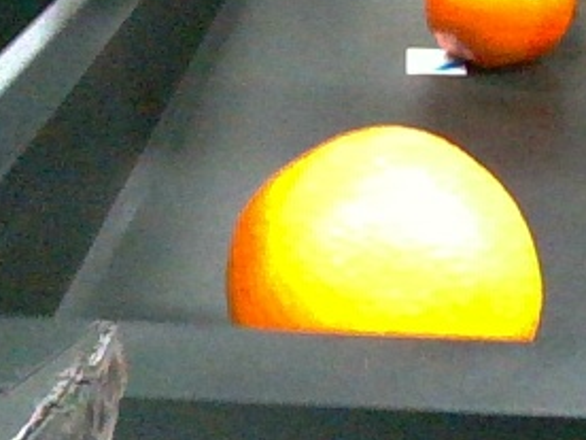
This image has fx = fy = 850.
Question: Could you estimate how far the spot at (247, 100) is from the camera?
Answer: 46.4 cm

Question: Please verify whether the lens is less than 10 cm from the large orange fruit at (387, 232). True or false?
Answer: false

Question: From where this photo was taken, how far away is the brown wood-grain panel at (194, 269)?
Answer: No brown wood-grain panel in view, so I can't say.

